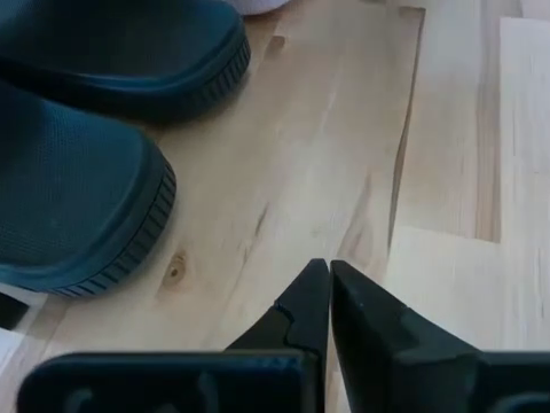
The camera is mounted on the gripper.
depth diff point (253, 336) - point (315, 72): -144 millimeters
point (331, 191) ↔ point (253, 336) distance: 112 millimeters
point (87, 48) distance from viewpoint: 193 millimeters
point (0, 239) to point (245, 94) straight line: 128 millimeters
